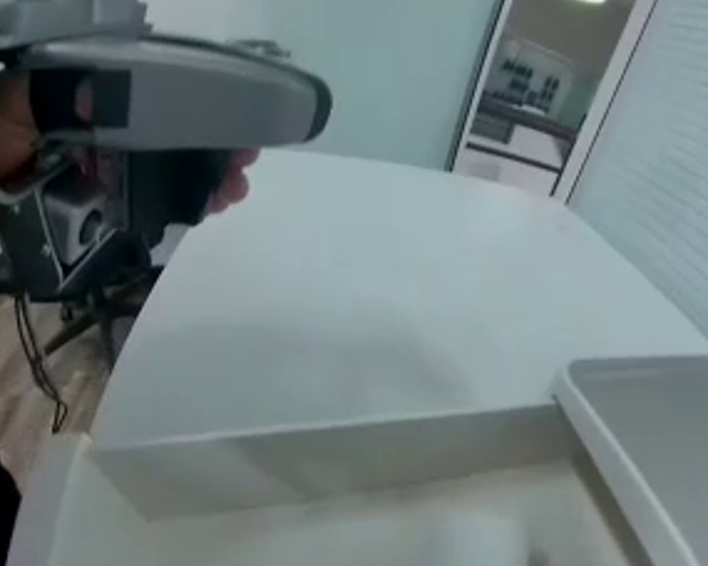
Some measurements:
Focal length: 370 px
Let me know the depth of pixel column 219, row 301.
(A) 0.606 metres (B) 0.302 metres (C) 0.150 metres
B
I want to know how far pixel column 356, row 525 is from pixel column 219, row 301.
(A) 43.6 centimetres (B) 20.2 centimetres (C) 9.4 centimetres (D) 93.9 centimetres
B
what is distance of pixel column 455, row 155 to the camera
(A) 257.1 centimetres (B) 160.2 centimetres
B
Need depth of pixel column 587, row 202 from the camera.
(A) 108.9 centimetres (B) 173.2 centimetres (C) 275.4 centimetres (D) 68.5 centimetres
D
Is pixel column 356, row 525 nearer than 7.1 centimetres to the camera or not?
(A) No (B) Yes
A
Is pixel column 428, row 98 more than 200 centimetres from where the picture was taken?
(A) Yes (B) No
B
